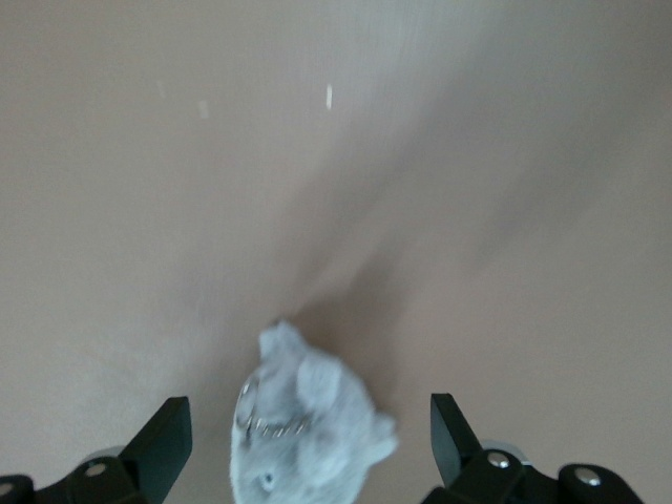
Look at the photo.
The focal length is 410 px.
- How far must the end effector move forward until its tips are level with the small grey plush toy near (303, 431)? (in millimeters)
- 38 millimetres.
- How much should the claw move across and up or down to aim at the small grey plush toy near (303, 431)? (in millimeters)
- 6 millimetres to the left and 35 millimetres down.
